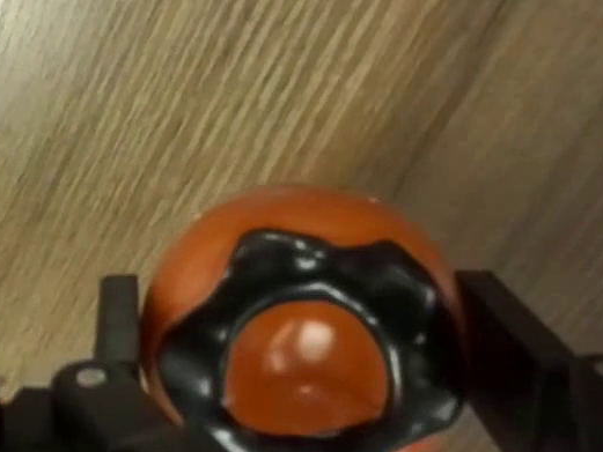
distance from camera to pixel x=390, y=24: 23 centimeters
pixel x=567, y=221 distance to camera: 26 centimeters
3D distance between pixel x=505, y=126 and pixel x=519, y=317: 10 centimeters
farther from viewpoint pixel x=519, y=317 vs pixel x=505, y=126: pixel x=505, y=126
more remote of pixel x=402, y=220 and pixel x=126, y=443: pixel x=402, y=220
